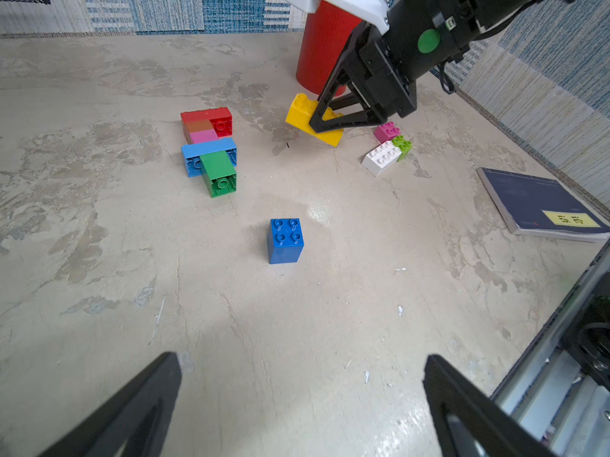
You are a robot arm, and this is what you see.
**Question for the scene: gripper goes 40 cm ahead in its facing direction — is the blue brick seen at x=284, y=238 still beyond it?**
Nope

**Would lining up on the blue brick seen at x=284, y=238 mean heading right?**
Nope

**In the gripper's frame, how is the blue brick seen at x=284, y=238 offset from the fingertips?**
Left by 2.1 cm, then down by 4.3 cm, then forward by 15.9 cm

